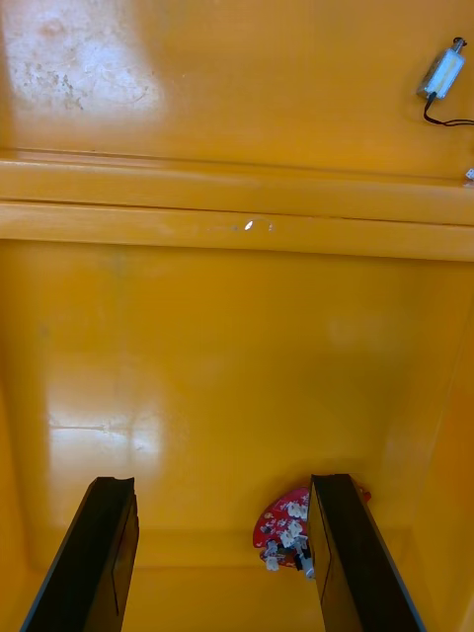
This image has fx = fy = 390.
Is the camera closer to the round red circuit board located at <276, 522> than to the surface at <365, 159>? Write 1 for yes and 0 for no.
0

What is the distance between the camera and the surface at <89, 332>? In inches, please. Number only.
9.4

Give the depth of the surface at <150, 418> relative to the camera. In inches, please. Number only.
10.3

Need to know the nearer one: the surface at <126, 91> or the surface at <206, 405>.
surface at <126, 91>

